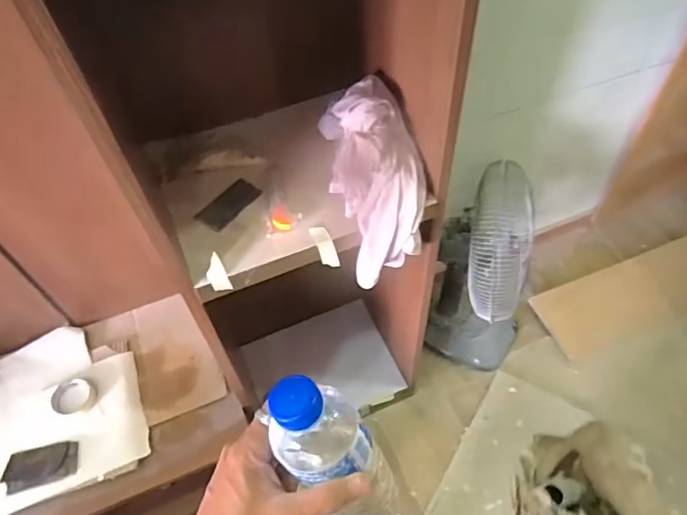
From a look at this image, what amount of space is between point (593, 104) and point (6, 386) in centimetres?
157.0

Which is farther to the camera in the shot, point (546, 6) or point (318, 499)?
point (546, 6)

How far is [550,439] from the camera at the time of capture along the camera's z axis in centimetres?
56.3

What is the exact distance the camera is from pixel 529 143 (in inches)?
57.63

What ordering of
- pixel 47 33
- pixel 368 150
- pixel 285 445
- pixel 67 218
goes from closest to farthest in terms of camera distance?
pixel 285 445
pixel 47 33
pixel 368 150
pixel 67 218

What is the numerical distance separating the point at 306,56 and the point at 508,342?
102.4cm

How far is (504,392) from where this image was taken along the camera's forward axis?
1442 mm

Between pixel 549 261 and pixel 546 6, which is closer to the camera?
pixel 546 6

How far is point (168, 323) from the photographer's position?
46.81 inches

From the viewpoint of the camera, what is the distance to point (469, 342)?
1.529m

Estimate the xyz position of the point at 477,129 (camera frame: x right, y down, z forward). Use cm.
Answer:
(38.0, -36.1, 147.2)

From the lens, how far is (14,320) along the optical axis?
3.868 ft

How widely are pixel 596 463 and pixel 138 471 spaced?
83.4 centimetres

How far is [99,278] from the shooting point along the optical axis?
115.2 centimetres

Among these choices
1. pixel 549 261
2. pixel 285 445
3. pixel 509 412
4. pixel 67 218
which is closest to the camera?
pixel 285 445

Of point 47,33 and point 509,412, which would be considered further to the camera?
point 509,412

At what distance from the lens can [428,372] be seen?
5.168 feet

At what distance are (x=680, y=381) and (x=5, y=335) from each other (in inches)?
67.50

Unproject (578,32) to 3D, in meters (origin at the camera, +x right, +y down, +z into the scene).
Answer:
(0.590, -0.561, 1.301)

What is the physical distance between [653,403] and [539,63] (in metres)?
0.954

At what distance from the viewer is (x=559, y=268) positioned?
1763 millimetres

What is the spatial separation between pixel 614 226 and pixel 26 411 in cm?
176.5

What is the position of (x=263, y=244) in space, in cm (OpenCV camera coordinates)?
(-12.0, -1.9, 80.2)
